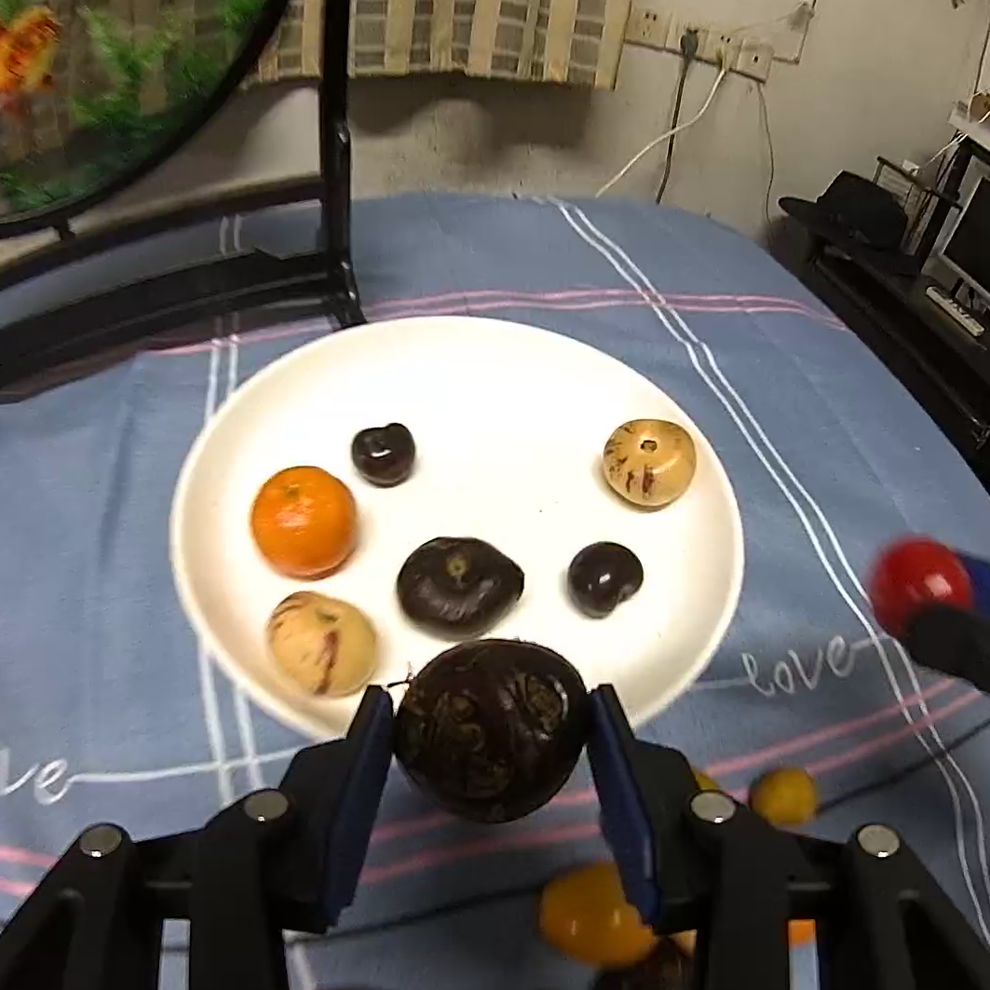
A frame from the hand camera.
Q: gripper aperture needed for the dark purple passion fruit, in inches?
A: 1.6 inches
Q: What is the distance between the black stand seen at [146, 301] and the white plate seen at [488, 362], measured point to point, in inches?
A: 8.9 inches
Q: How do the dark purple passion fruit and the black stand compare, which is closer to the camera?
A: the dark purple passion fruit
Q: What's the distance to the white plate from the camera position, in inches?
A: 12.4 inches
